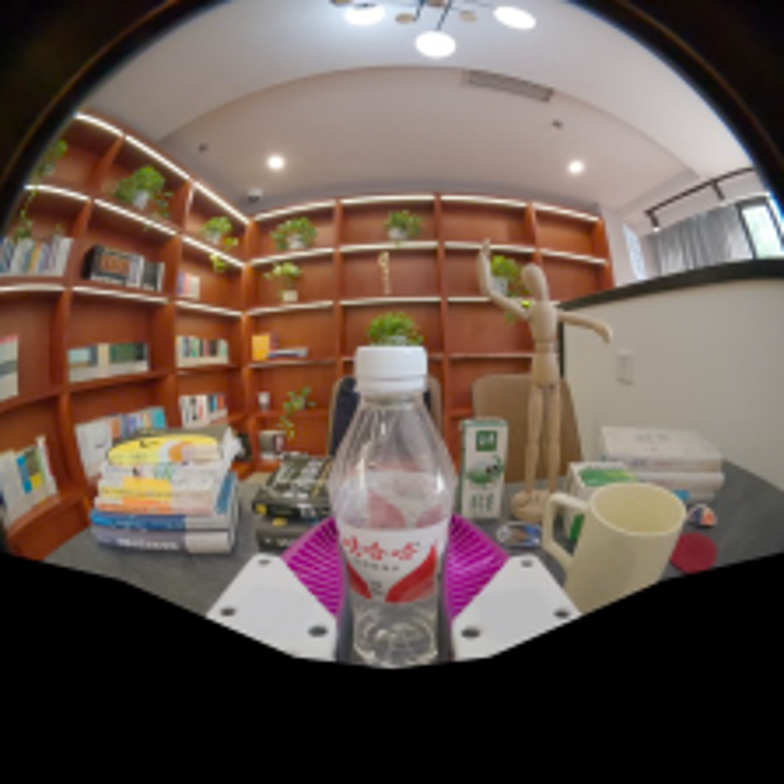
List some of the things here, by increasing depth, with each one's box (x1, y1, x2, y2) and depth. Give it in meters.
- green white carton: [564, 462, 637, 542], 0.292 m
- wooden mannequin figure: [476, 242, 612, 525], 0.330 m
- book: [91, 472, 238, 532], 0.337 m
- green white carton: [458, 416, 508, 522], 0.355 m
- book: [252, 452, 332, 522], 0.375 m
- brown chair: [472, 374, 581, 483], 0.953 m
- brown chair: [326, 374, 444, 455], 1.012 m
- green potted plant: [200, 217, 231, 245], 1.808 m
- green potted plant: [385, 210, 420, 245], 2.121 m
- green potted plant: [273, 217, 318, 252], 2.142 m
- green potted plant: [368, 312, 424, 346], 2.172 m
- green potted plant: [266, 262, 301, 301], 2.239 m
- wooden bookshelf: [0, 112, 612, 560], 2.296 m
- green potted plant: [276, 385, 315, 441], 2.394 m

